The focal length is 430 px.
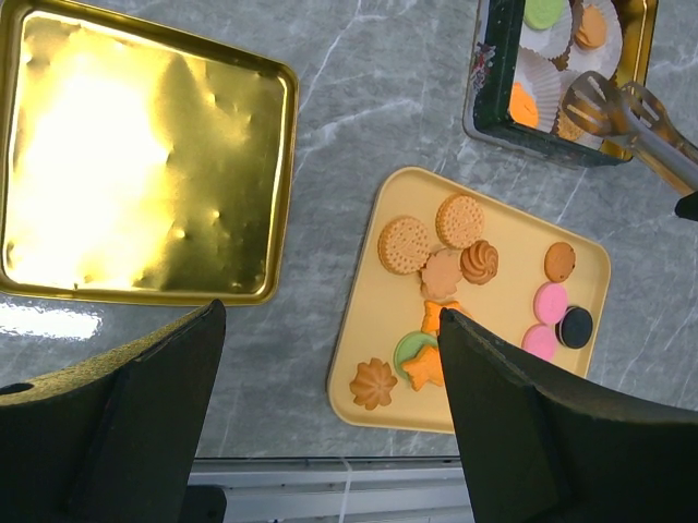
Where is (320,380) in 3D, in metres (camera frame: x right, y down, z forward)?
(-0.022, 0.096, 0.350)

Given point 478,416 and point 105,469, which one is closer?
point 105,469

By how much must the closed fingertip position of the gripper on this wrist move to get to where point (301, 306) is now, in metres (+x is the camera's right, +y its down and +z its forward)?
(-0.030, 0.016, 0.188)

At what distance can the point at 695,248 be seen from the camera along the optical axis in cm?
56.9

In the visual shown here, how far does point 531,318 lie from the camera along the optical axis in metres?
0.442

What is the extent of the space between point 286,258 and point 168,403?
0.228 m

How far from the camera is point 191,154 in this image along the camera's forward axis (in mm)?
293

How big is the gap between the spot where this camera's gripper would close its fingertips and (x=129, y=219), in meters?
0.196

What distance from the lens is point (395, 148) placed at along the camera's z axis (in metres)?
0.361

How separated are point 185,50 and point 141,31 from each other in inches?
1.10

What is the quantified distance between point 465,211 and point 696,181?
17.0 centimetres

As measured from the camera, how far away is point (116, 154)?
0.897 ft

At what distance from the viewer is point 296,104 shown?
1.029ft

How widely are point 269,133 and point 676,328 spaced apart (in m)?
0.588

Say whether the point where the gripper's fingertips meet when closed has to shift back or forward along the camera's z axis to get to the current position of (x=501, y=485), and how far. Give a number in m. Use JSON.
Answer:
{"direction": "back", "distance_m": 0.060}

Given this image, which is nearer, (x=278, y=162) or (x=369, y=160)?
(x=278, y=162)

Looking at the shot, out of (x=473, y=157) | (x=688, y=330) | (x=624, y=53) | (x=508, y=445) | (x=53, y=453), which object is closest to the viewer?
(x=53, y=453)

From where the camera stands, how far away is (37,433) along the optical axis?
0.199ft

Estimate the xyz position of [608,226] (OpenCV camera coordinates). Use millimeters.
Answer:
(300, -44, 487)

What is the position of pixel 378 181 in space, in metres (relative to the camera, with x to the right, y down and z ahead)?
(0.026, -0.069, 0.357)

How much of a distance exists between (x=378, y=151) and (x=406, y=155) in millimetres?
27

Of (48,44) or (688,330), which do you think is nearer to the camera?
(48,44)

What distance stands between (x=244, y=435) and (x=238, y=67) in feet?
0.893

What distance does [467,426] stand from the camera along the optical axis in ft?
0.374

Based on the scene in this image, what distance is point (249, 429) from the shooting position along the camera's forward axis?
32.8 cm

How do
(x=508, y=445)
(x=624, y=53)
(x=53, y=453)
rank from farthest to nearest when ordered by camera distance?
1. (x=624, y=53)
2. (x=508, y=445)
3. (x=53, y=453)

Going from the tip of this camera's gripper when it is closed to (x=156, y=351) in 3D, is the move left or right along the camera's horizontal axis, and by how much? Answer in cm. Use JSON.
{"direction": "left", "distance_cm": 3.8}
